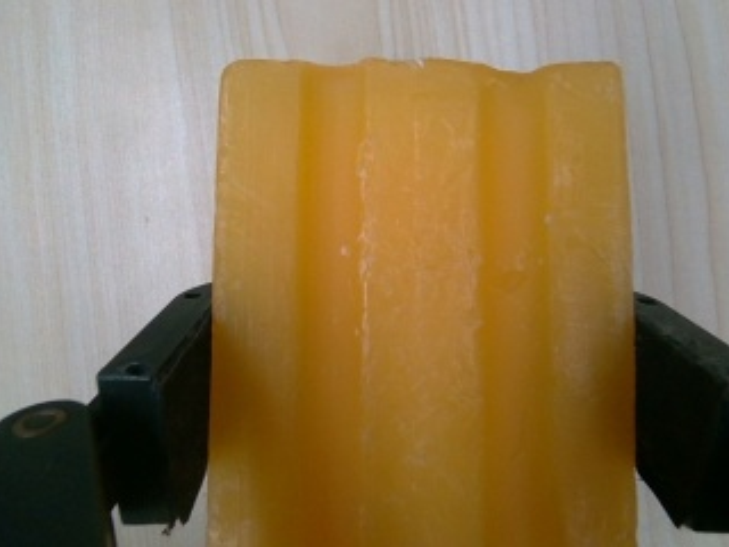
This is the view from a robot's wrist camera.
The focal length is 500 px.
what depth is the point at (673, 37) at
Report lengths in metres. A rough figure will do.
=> Around 0.18 metres
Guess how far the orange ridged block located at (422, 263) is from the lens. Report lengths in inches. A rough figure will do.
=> Around 3 inches
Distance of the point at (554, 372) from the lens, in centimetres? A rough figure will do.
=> Around 8 centimetres
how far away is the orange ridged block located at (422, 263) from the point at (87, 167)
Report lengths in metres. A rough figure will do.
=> Around 0.15 metres
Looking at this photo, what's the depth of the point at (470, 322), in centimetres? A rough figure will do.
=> Around 8 centimetres
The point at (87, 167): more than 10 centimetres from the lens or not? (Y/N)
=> Y
